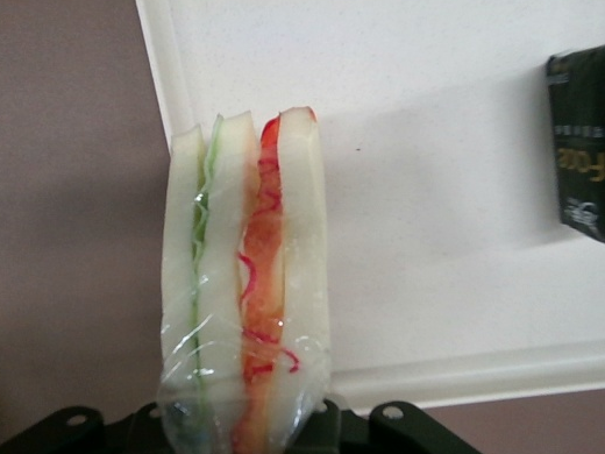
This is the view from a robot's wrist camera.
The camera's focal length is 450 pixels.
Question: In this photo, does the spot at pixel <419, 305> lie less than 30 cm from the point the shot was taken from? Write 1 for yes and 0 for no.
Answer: 1

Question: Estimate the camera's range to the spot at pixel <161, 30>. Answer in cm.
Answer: 19.8 cm

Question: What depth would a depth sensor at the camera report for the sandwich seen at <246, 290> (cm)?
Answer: 12.3 cm

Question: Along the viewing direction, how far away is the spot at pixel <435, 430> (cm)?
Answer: 10.5 cm

